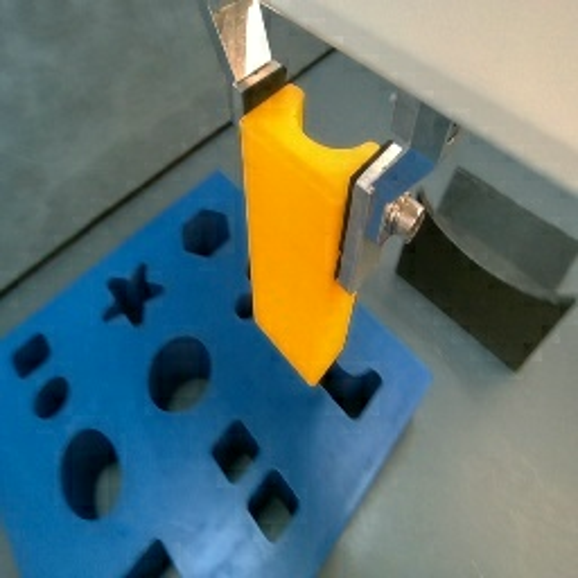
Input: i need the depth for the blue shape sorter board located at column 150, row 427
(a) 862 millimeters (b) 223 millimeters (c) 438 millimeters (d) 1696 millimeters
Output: (b) 223 millimeters
